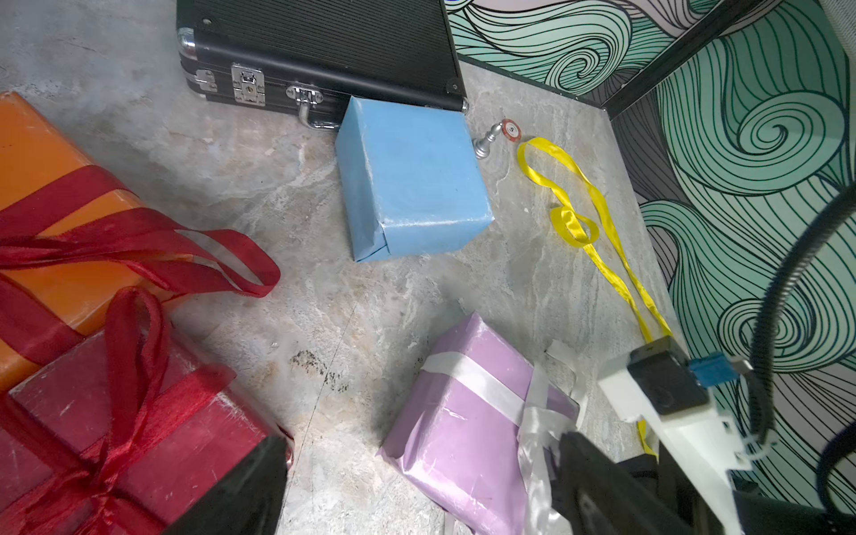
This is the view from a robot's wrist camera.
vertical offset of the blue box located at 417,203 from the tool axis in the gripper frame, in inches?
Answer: 0.6 inches up in the tool frame.
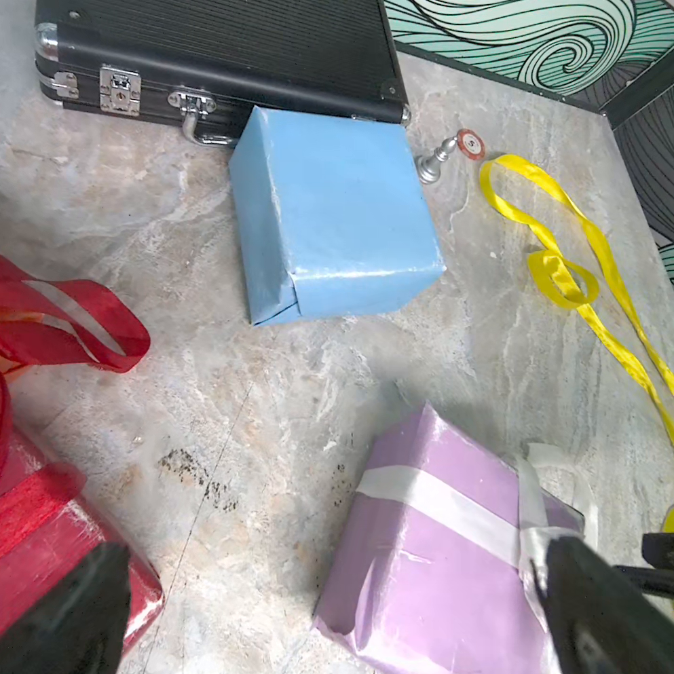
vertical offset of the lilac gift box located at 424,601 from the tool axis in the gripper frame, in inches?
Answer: 6.5 inches down in the tool frame.
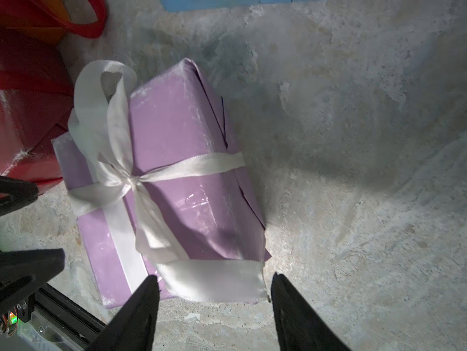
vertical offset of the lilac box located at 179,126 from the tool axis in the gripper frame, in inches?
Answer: 2.3 inches up in the tool frame.
